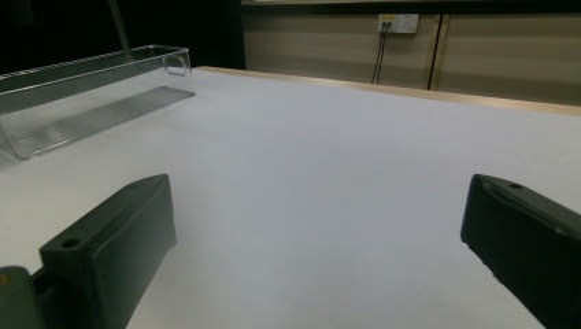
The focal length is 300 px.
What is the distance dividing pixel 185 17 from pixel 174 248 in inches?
47.66

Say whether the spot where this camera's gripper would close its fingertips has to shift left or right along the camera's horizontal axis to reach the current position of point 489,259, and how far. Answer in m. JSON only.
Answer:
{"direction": "right", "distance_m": 0.046}

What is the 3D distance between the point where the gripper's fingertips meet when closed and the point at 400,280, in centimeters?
10.2

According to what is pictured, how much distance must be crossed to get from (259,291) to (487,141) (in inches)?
10.85

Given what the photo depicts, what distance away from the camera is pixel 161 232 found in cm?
8.1

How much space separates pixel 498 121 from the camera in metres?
0.35

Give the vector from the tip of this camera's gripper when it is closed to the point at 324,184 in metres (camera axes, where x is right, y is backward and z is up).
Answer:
(0.021, -0.147, -0.011)

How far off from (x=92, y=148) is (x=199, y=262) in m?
0.24

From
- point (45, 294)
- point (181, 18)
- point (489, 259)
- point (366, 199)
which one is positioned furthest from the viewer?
point (181, 18)

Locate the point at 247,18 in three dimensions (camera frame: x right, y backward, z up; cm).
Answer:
(-24.7, -171.1, 84.0)

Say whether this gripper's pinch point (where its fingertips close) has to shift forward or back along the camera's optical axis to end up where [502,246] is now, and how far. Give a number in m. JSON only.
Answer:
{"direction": "back", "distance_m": 0.035}

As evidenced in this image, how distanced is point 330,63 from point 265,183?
1.48m

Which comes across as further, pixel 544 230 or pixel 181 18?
pixel 181 18

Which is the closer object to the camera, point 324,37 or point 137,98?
point 137,98

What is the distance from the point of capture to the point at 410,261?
18.4 centimetres

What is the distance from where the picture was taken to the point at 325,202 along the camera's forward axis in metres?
0.24

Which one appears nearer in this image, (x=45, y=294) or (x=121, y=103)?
(x=45, y=294)

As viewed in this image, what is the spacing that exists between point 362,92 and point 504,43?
119.4 centimetres

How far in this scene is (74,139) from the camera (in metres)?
0.36

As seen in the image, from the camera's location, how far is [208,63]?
135.0 centimetres

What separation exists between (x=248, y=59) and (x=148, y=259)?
1.90 m

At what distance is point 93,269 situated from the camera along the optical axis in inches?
2.16

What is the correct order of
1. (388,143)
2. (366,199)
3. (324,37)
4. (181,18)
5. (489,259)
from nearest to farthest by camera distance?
(489,259), (366,199), (388,143), (181,18), (324,37)

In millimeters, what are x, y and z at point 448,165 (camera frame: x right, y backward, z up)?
(146, -273, -1)

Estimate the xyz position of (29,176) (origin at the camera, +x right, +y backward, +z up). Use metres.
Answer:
(-0.266, -0.301, -0.012)

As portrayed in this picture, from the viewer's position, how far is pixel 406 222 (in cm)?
21.2

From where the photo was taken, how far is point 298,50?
5.453ft
